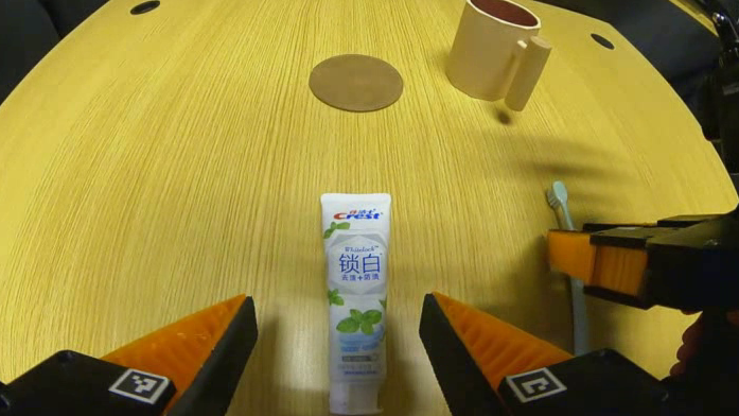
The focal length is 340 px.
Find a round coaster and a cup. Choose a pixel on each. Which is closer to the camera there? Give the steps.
Round coaster: pixel (356, 83), depth ≈ 30.6 cm
Cup: pixel (495, 48), depth ≈ 25.8 cm
Compare the depths: 25.8 < 30.6
Closer to the camera: cup
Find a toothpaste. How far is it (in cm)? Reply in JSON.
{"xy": [356, 302], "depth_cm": 16.4}
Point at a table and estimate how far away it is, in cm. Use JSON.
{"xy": [112, 203], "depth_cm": 20.5}
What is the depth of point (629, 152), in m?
0.279
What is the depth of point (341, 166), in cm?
24.4
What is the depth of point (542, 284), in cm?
19.1
